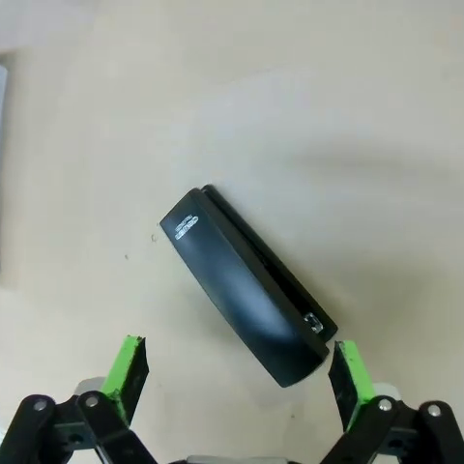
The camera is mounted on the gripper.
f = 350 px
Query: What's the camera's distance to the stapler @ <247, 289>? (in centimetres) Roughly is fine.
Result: 16
